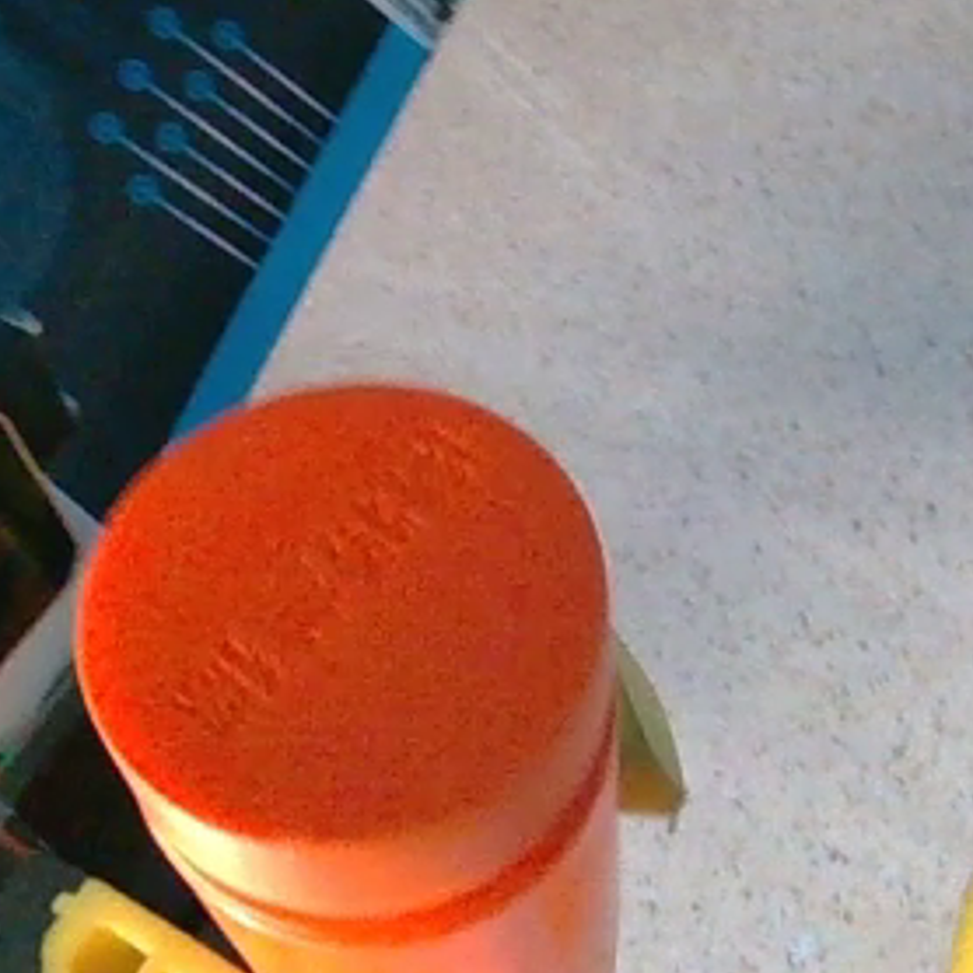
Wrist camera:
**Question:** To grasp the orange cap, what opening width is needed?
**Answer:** 4.8 cm

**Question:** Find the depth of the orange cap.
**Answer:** 12.6 cm

